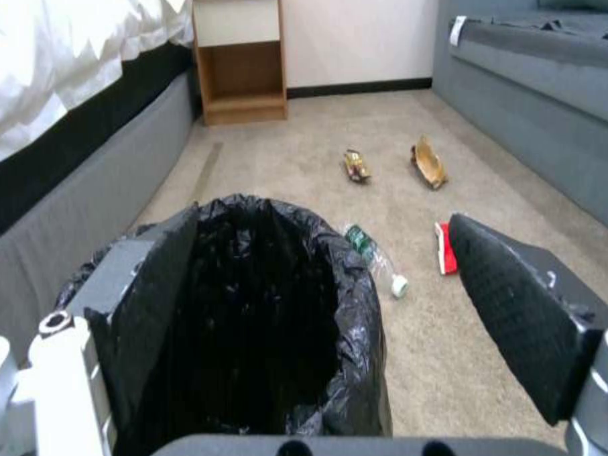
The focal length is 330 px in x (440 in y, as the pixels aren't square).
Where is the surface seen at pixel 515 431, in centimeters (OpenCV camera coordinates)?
(29.6, 21.4, 46.4)

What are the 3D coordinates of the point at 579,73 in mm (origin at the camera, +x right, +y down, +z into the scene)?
(699, -294, 837)

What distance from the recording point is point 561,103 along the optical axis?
90.4 centimetres

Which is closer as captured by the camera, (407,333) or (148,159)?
(407,333)

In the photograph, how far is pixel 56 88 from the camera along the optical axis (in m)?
0.60

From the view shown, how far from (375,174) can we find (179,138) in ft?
2.52

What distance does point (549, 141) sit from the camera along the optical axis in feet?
3.16

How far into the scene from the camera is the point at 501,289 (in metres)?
0.11

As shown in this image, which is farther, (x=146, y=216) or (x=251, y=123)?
(x=251, y=123)

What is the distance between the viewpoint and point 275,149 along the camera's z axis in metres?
1.29

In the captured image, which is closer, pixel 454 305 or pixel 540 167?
pixel 454 305

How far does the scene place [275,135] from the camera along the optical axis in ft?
4.63

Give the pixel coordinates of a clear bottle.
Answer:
[374,257]

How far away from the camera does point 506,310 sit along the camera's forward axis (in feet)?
0.35

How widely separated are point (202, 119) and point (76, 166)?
94.5 centimetres

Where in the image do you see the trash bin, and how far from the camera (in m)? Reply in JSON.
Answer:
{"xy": [278, 305], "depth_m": 0.385}

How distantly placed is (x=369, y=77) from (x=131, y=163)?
4.393ft

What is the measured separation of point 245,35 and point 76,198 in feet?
3.13

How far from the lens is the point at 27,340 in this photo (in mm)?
563
